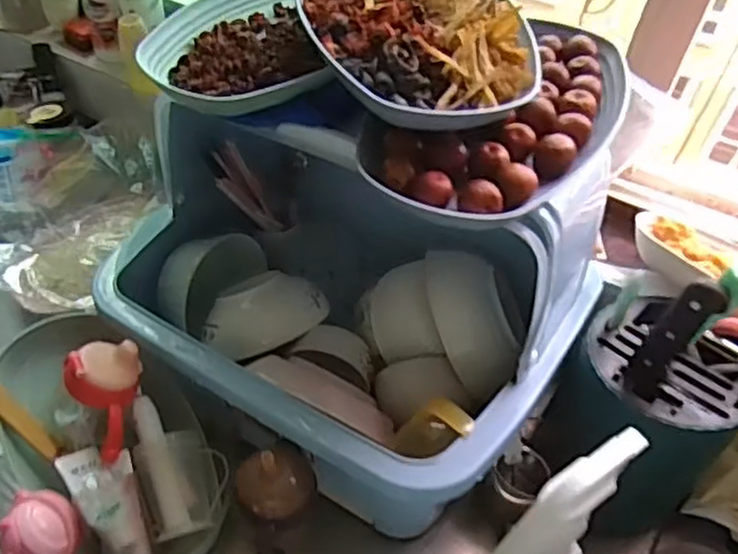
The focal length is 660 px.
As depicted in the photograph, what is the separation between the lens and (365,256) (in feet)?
2.833

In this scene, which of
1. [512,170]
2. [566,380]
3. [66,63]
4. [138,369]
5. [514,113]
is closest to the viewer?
[512,170]

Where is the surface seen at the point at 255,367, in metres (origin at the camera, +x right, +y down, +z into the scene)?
(-0.114, 0.090, 0.642)

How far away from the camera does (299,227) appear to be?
2.858ft

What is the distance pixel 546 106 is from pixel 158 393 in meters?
0.449

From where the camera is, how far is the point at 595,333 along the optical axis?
2.093ft

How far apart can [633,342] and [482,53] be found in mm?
289

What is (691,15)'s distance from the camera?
2.335 feet

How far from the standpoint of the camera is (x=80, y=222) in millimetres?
913

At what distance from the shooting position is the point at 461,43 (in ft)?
1.723

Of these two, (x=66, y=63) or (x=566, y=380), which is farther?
(x=66, y=63)

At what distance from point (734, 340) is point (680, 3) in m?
0.335

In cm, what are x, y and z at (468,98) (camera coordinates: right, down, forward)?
(7.0, -12.9, 51.3)

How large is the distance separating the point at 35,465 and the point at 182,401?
0.519 ft

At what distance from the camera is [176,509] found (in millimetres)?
618

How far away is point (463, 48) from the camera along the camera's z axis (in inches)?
20.62

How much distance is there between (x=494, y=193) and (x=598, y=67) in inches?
7.83

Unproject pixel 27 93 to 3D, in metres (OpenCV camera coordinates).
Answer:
(-0.565, -0.303, 1.069)

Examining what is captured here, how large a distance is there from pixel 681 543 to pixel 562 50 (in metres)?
0.515

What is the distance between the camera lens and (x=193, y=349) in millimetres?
640

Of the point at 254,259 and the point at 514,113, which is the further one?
the point at 254,259

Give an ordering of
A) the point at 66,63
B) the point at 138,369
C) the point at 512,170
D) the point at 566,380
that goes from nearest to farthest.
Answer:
the point at 512,170 < the point at 138,369 < the point at 566,380 < the point at 66,63

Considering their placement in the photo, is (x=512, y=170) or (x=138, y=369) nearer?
(x=512, y=170)
